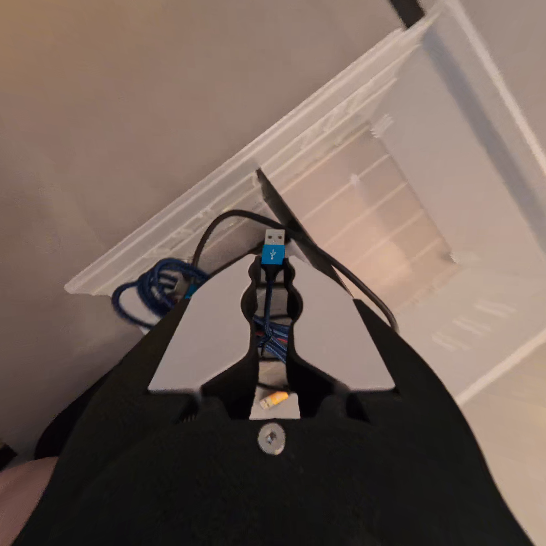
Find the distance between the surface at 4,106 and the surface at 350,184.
327 mm.
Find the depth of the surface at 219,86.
225 mm.
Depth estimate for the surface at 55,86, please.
217 mm.
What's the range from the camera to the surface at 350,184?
240 mm.
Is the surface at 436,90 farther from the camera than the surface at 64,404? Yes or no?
No.
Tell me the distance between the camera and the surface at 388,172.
241 mm.
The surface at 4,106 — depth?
217 mm.
